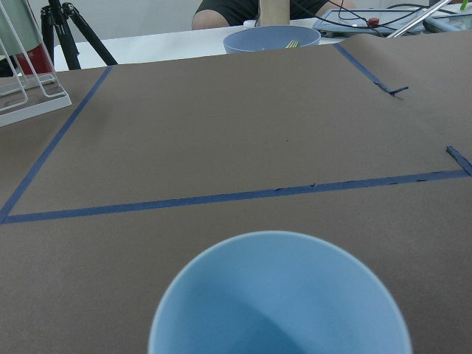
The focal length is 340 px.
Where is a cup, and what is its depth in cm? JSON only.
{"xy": [280, 302], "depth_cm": 15.2}
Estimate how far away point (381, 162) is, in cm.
31.0
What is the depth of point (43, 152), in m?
0.378
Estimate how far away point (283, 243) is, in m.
0.143
